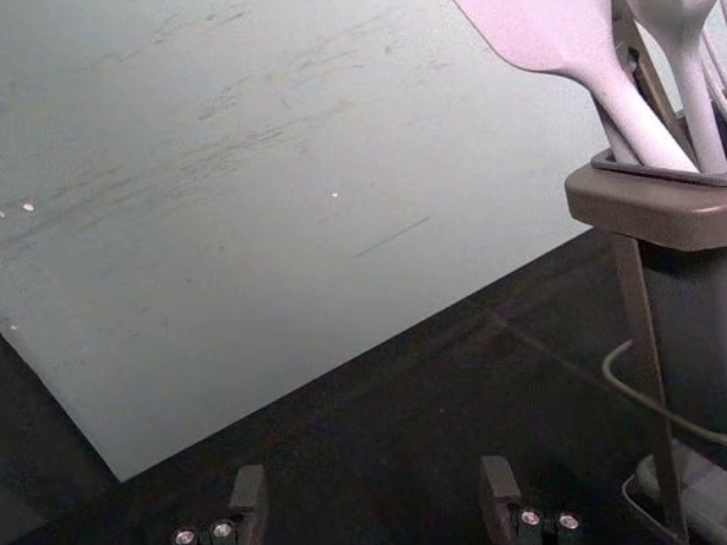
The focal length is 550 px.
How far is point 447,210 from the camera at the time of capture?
0.753m

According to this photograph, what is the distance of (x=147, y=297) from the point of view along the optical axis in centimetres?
65.0

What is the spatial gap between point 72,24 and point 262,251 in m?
0.316

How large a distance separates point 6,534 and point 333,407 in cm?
43.7

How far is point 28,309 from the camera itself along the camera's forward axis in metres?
0.610

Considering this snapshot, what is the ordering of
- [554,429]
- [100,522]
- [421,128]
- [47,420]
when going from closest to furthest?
[554,429] < [100,522] < [47,420] < [421,128]

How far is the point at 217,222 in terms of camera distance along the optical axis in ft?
2.136

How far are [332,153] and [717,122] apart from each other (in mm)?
539

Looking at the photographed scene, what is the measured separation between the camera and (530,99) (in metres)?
0.745

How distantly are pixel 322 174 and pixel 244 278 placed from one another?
0.532 feet

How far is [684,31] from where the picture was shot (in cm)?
14.1

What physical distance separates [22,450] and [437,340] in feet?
1.587

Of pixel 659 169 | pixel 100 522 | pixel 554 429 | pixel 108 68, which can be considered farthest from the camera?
pixel 108 68

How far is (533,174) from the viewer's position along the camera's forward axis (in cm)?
78.3

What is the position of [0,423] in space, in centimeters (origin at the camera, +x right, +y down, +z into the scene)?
(-38.7, 16.1, 57.2)

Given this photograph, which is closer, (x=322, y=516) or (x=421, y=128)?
(x=322, y=516)

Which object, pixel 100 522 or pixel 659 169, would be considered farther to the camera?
pixel 100 522

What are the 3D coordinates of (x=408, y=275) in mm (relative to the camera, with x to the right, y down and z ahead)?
(62, 4, 764)

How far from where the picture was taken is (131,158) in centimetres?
59.8

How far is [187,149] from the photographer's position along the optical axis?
0.614 meters

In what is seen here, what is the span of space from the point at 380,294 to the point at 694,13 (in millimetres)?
631

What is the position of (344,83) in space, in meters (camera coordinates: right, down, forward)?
(-0.023, -0.227, 0.653)

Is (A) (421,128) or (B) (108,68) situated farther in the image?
(A) (421,128)
